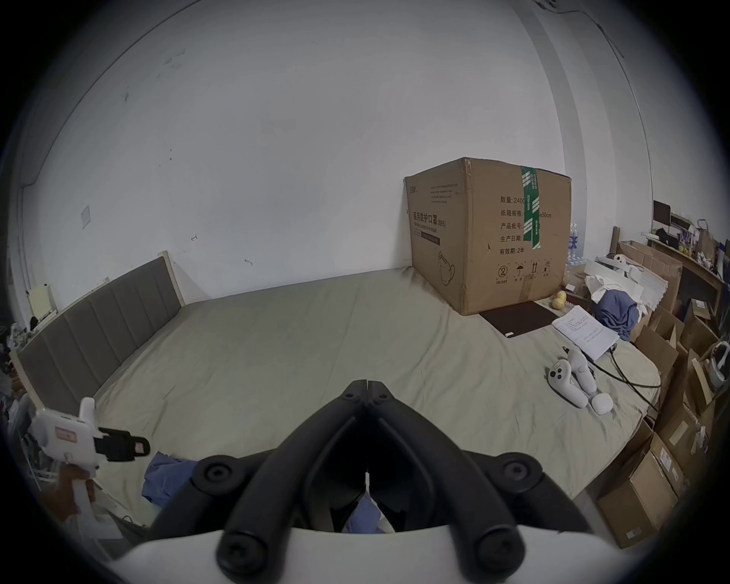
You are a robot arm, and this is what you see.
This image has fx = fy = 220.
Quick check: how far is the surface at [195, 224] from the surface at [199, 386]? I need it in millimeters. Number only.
998
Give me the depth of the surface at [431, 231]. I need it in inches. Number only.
33
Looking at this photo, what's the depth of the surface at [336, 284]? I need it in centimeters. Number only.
108
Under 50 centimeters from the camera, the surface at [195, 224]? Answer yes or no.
No
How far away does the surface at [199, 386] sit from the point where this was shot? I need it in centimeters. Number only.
46
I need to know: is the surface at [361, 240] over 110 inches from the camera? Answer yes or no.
No
